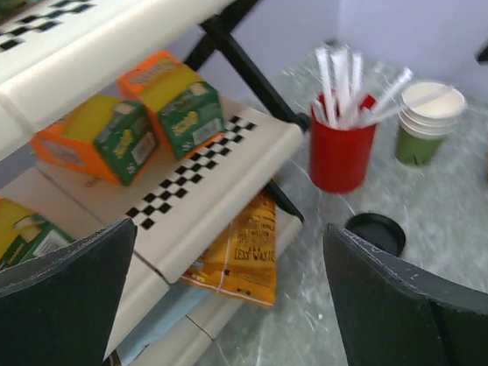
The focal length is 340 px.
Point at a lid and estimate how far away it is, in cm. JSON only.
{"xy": [375, 228], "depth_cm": 55.0}
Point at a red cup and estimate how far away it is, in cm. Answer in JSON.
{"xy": [340, 152], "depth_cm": 54.3}
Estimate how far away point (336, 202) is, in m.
0.611
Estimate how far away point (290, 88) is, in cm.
82.7
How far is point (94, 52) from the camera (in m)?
0.177
